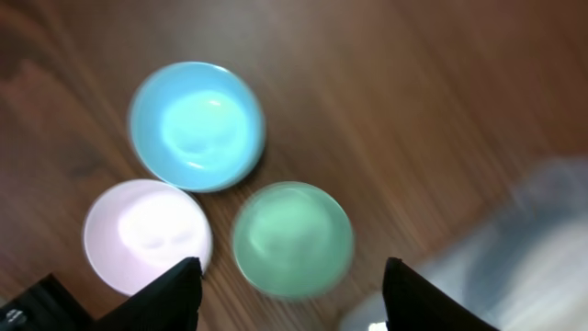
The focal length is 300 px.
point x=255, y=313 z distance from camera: 35.2 cm
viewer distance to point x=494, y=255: 37.2 cm
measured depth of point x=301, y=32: 32.3 cm
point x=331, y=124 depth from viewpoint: 33.6 cm
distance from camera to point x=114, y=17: 30.3 cm
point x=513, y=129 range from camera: 35.8 cm
